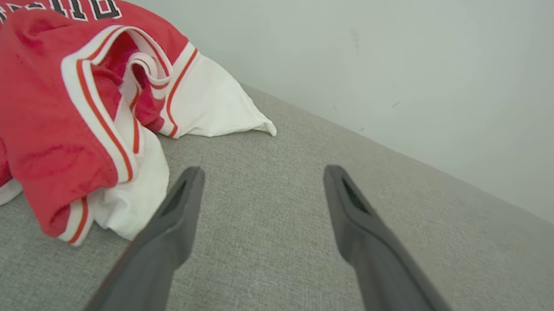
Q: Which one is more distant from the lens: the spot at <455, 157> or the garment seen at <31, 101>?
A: the spot at <455, 157>
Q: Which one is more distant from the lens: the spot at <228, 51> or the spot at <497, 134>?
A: the spot at <497, 134>
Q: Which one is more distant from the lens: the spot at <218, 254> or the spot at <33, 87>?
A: the spot at <218, 254>
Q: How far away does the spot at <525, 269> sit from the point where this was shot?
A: 0.32 m
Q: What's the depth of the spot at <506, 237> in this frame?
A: 0.36 m
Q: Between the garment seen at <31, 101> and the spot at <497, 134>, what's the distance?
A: 0.84 m
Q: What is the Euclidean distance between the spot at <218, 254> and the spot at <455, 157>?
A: 0.73 m
